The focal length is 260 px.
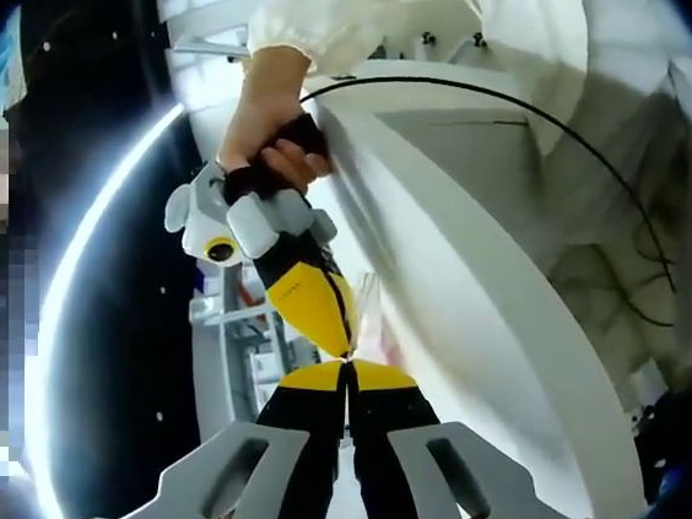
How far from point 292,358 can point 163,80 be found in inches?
183.18

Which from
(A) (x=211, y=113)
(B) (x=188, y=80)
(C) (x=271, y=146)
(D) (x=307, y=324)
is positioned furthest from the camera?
(A) (x=211, y=113)

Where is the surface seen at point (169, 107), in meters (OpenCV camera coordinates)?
(-2.901, -2.460, 2.966)

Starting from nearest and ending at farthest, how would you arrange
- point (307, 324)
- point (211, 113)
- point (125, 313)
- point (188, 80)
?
point (307, 324)
point (125, 313)
point (188, 80)
point (211, 113)

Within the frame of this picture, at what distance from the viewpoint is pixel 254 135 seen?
0.563ft

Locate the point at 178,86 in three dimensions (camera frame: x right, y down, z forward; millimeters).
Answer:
(-2717, -2759, 2821)

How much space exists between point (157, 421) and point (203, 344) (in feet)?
4.821

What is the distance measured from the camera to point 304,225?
0.164m

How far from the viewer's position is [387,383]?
0.290 ft

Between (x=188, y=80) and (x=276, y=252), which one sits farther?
(x=188, y=80)

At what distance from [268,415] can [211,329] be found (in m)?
3.838

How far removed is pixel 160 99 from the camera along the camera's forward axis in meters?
2.680

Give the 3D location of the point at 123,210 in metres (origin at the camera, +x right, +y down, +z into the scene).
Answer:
(-2.670, -0.552, 2.207)

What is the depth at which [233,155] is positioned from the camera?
17.0 centimetres

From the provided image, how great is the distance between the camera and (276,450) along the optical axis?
0.171ft

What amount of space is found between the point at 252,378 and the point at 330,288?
3.143 m

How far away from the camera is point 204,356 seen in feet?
9.816

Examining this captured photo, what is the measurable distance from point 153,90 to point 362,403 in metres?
4.570

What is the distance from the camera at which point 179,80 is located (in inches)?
107.86

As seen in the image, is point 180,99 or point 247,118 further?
point 180,99

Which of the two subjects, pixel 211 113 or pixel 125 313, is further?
pixel 211 113

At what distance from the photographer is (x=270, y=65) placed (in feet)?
0.505

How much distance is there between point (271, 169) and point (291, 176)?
15 mm
